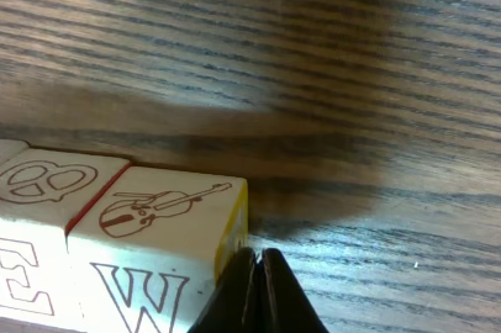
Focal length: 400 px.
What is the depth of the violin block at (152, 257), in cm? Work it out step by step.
Real size ~ 3.1 cm
Endpoints: (69, 249), (224, 265)
Size in the image = sqrt((224 - 69)**2 + (265 - 249)**2) = 156 px
Distance = focal length * real size / size in the image = 400 * 3.1 / 156 = 7.9 cm
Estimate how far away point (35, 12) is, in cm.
9.3
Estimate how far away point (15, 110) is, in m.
0.10
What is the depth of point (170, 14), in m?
0.09
